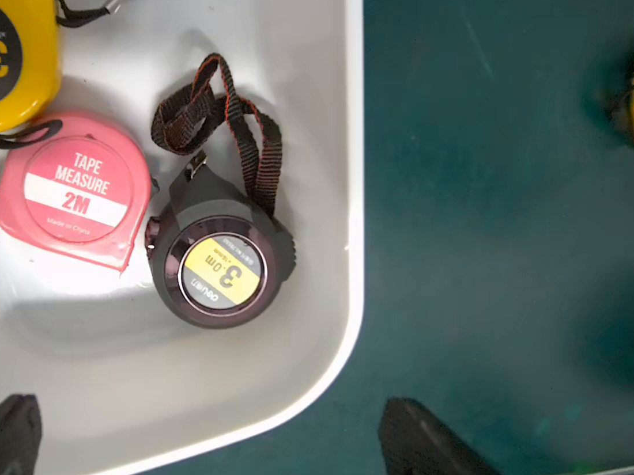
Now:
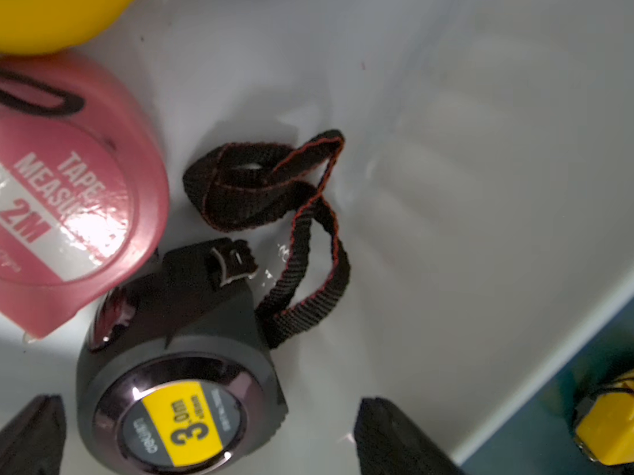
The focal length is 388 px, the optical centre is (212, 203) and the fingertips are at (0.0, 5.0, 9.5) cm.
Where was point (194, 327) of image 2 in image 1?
[183, 207]
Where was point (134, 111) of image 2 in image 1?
[95, 116]
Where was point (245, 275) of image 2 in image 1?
[202, 163]
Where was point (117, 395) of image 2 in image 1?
[169, 271]
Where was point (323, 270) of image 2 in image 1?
[260, 137]
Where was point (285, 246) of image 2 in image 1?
[234, 139]
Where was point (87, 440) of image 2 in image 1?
[178, 313]
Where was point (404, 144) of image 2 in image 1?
[268, 30]
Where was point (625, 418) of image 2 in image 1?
out of view
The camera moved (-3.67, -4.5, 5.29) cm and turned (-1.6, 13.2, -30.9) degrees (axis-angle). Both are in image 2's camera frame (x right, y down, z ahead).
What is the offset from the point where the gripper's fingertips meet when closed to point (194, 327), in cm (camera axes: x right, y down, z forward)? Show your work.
Same point in image 1: (183, 207)
Lens distortion: small
Without the rotation = (183, 207) rotated by (1.6, -13.2, 30.9) degrees = (99, 156)
Shift in y = 156 - 327 = -171 px
Pixels from centre = 156 - 203 = -47 px
Depth = (focal length × move down - pixels from centre × move ahead) / shift = (388 × (-4.5) - (-47) × 5.29) / (-171) = (-1746 - (-248.63)) / (-171) = -1497.37 / (-171) = 8.8 cm
Right of the camera ≈ -0.4 cm
Down from the camera ≈ 2.6 cm
Offset = (right, down, depth) - fingertips = (-0.4, 2.6, 8.8) - (0.0, 5.0, 9.5) = (-0.4, -2.4, -0.7) cm
If I closed now, would that point be between the fingertips? no
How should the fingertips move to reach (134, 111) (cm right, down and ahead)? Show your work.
Same point in image 1: (95, 116)
Lens distortion: small
Without the rotation = (95, 116) rotated by (1.6, -13.2, 30.9) degrees = (65, 20)
Shift in y = 20 - 111 = -91 px
Pixels from centre = 20 - 203 = -183 px
Depth = (focal length × move down - pixels from centre × move ahead) / shift = (388 × (-4.5) - (-183) × 5.29) / (-91) = (-1746 - (-968.07)) / (-91) = -777.93 / (-91) = 8.5 cm
Right of the camera = (x - centre x) × depth / focal length = (134 - 212) × 8.5 / 388 = -1.7 cm
Down from the camera = (y - centre y) × depth / focal length = (111 - 203) × 8.5 / 388 = -2.0 cm
Offset = (right, down, depth) - fingertips = (-1.7, -2.0, 8.5) - (0.0, 5.0, 9.5) = (-1.7, -7.0, -1.0) cm
If I closed now, would that point be between the fingertips? no
